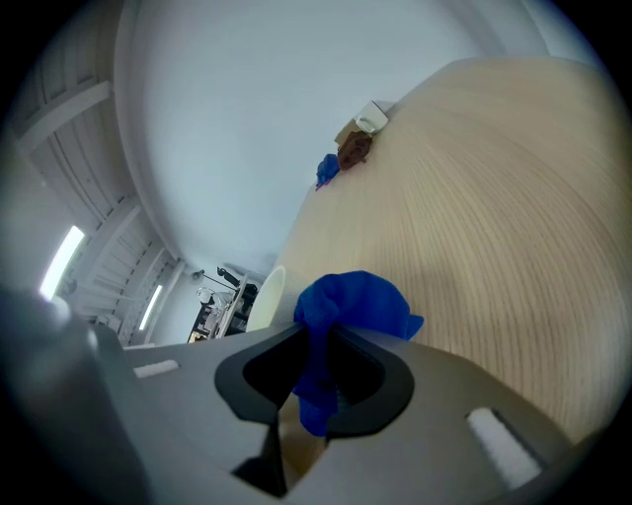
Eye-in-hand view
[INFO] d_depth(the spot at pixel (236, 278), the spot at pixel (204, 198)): 154.5 centimetres
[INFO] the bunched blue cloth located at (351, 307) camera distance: 10.4 centimetres
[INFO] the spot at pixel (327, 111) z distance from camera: 54.8 centimetres
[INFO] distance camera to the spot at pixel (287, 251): 55.6 centimetres
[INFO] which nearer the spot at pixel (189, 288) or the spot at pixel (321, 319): The spot at pixel (321, 319)
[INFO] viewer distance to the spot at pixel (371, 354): 6.1 centimetres
